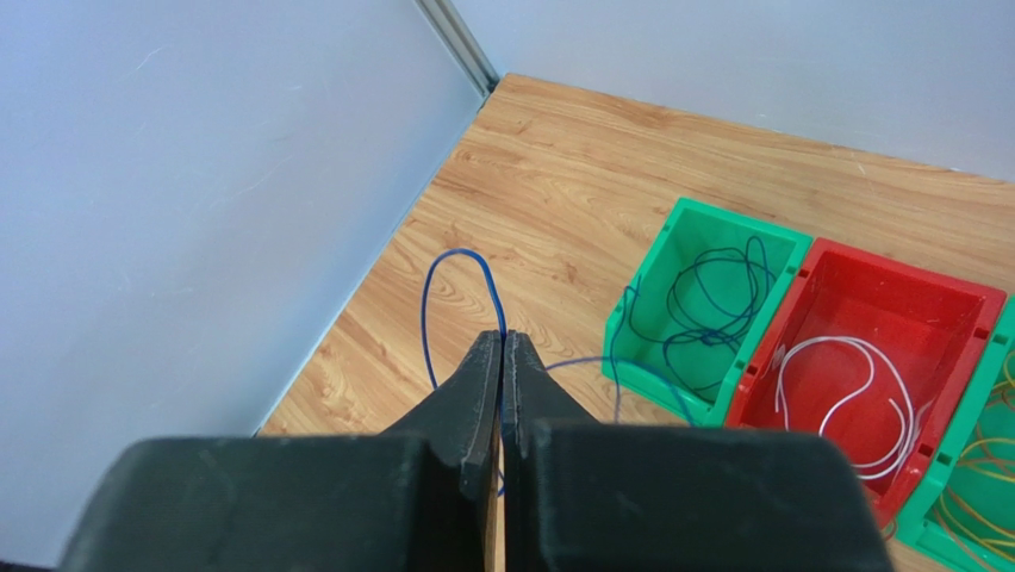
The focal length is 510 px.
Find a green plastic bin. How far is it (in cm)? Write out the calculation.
Position in the image: (703, 227)
Opposite edges: (650, 400), (742, 215)
Apparent span = sqrt((742 - 650)**2 + (400 - 215)**2) = 207 px
Actual span ~ 18.3 cm
Distance from the camera = focal length * actual span / apparent span = 510 * 18.3 / 207 = 45.1 cm
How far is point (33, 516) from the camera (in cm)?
62.4
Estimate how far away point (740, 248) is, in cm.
48.1
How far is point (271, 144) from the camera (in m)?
0.641
